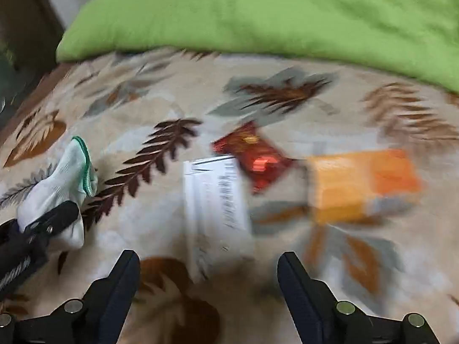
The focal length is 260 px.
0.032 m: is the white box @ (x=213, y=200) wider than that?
yes
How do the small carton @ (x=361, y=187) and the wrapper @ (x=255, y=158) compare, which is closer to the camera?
the small carton
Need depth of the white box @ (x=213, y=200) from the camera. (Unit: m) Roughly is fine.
about 0.23 m
